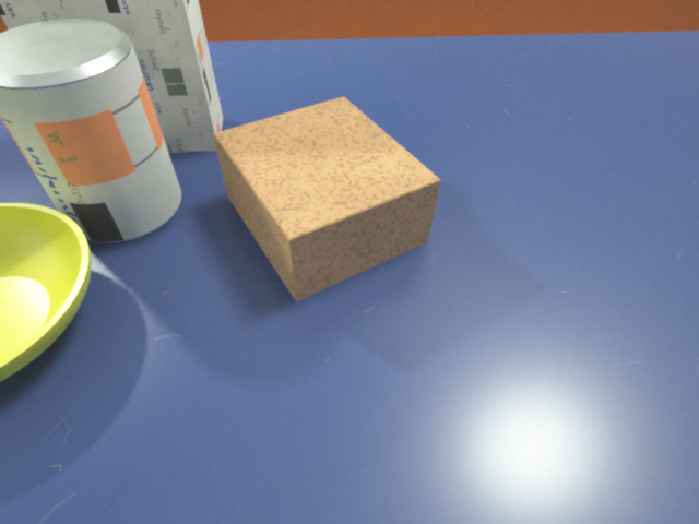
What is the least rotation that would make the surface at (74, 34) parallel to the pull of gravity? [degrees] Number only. 90
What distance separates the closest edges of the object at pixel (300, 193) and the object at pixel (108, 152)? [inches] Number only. 1.2
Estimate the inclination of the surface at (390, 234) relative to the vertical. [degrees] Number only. 0
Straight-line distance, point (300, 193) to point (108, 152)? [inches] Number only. 4.1
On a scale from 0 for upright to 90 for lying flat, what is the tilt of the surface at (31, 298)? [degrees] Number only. 90
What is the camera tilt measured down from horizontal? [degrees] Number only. 48
